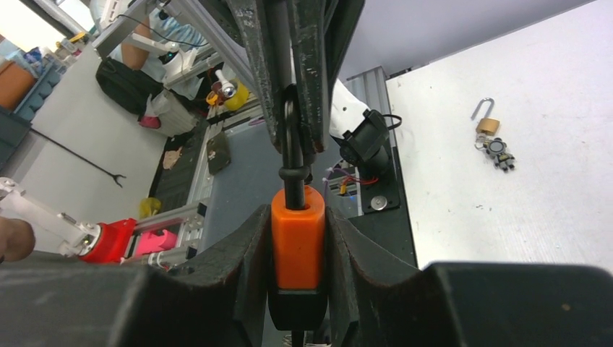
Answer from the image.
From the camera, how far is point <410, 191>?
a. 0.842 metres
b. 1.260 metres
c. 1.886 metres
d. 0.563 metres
d
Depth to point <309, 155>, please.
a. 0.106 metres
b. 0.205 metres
a
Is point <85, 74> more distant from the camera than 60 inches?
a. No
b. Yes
b
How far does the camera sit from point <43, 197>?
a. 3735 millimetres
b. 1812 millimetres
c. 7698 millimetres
b
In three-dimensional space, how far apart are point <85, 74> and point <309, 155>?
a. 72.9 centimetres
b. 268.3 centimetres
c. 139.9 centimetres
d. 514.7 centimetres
b
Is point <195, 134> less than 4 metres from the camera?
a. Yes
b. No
a
